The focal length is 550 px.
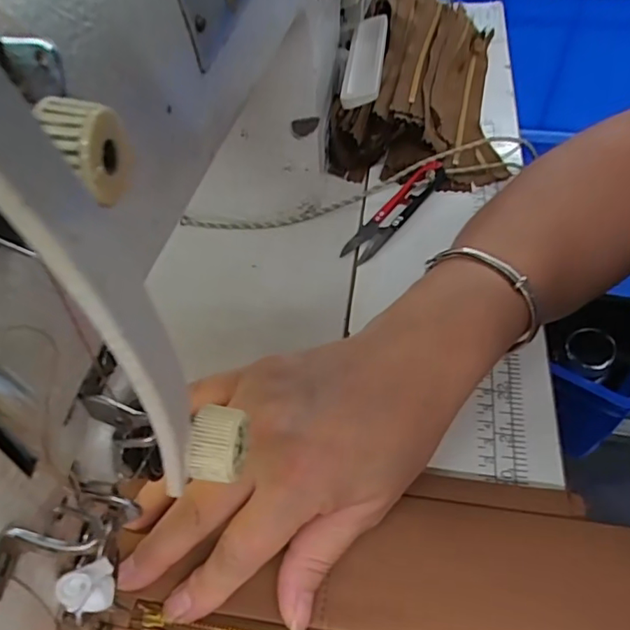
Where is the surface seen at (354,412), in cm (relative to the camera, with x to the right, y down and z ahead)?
(1.5, 3.8, 21.6)

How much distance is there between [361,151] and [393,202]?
2.05 inches

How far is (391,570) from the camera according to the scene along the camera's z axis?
0.235m

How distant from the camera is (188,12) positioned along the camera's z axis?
155mm

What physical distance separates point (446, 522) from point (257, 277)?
0.622ft

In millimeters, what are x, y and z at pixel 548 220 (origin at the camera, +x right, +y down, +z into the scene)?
(117, -47, 291)

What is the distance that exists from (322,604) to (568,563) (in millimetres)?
106

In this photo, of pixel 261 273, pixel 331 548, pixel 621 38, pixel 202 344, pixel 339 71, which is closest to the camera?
pixel 331 548

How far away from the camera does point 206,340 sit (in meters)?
0.326

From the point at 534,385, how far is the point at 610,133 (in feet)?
0.509

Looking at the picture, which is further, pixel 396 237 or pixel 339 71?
pixel 339 71

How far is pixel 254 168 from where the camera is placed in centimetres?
35.6

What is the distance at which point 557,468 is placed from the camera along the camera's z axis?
0.269 metres

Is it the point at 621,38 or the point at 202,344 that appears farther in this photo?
the point at 621,38

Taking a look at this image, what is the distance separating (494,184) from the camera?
0.408m

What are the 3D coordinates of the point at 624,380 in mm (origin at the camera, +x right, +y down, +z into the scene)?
(450, 98, 831)

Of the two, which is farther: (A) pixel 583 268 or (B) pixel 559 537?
(A) pixel 583 268

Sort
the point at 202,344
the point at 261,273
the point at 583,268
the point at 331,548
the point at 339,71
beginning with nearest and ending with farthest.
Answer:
1. the point at 331,548
2. the point at 583,268
3. the point at 202,344
4. the point at 261,273
5. the point at 339,71

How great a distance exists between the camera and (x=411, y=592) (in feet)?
0.755

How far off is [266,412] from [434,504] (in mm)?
96

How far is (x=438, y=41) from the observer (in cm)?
47.7

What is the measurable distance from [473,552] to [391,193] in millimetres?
253

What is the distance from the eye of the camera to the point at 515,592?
9.05 inches
